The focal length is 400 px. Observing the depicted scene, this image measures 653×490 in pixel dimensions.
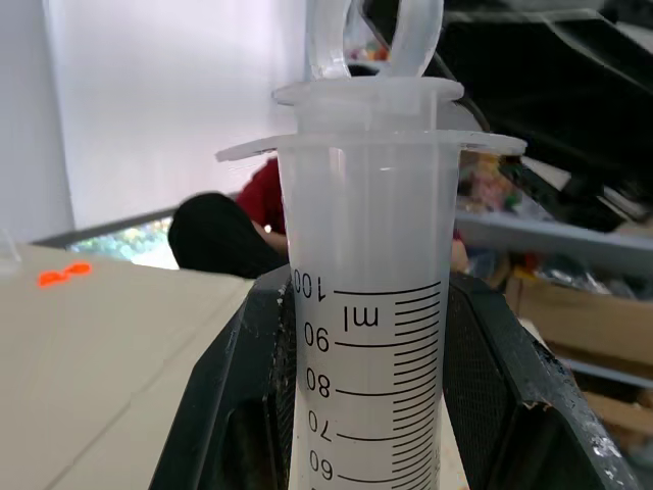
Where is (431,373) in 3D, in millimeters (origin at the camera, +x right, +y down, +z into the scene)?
(22, 26, 83)

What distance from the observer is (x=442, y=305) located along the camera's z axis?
8.2 cm

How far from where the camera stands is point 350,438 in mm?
85

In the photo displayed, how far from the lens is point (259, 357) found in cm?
6.5

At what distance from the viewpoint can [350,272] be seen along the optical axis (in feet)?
0.250

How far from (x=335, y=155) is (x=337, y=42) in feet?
0.074

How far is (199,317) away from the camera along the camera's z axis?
452mm

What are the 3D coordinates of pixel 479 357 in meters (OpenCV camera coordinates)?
(0.026, 0.019, 0.069)

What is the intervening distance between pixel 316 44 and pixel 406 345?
0.060 metres

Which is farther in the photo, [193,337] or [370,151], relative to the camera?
[193,337]

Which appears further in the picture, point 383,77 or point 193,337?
point 193,337

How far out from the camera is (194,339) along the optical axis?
41.2cm

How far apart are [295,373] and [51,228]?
33.52 inches

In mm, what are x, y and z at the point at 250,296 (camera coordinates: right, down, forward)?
(-15, 10, 80)

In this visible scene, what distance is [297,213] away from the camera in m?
0.080

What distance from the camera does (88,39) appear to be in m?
0.796

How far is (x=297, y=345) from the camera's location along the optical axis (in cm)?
8.7

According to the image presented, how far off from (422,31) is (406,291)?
48 mm

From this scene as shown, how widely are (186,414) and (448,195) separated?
60mm

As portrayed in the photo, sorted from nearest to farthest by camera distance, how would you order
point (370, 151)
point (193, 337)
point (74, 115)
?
1. point (370, 151)
2. point (193, 337)
3. point (74, 115)

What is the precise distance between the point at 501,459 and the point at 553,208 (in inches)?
2.90

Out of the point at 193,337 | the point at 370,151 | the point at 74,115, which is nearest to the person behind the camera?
the point at 370,151
